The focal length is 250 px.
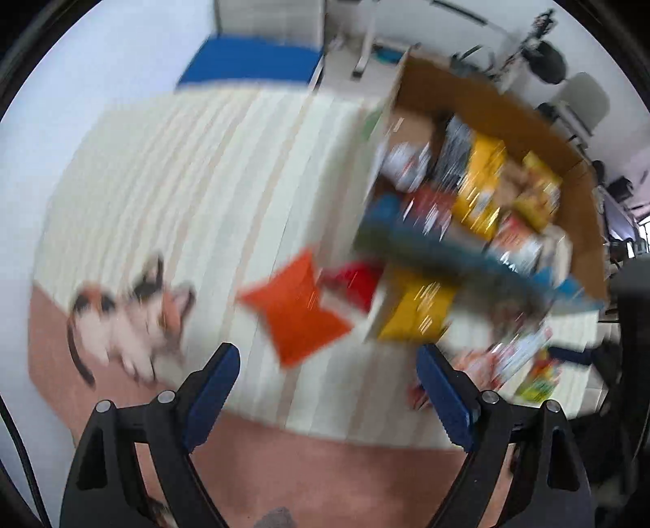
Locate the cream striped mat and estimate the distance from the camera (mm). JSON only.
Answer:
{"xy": [195, 195], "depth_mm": 269}

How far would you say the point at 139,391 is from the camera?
10.01 inches

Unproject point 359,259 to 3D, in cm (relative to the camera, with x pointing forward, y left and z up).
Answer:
(26.7, -3.9, 1.9)

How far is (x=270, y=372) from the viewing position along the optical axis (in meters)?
0.246

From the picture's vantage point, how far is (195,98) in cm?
29.8

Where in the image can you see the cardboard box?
(479, 98)

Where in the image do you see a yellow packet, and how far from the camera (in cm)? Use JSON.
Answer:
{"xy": [414, 309], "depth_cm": 24.0}

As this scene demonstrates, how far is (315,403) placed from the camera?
0.796ft

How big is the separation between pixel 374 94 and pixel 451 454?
1822mm

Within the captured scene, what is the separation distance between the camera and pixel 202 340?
0.814 ft

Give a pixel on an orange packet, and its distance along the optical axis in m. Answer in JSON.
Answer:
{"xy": [297, 309], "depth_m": 0.257}

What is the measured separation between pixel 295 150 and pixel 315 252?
0.428ft

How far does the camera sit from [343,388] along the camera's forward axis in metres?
0.247

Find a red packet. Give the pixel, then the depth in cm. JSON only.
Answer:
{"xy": [354, 280], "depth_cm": 26.2}

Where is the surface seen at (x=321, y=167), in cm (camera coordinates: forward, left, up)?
(28.0, 0.2, 12.9)

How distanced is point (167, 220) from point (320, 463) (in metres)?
0.341

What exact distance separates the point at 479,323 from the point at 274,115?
0.365 metres

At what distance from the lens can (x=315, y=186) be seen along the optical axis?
0.276 metres

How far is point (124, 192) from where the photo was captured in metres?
0.269
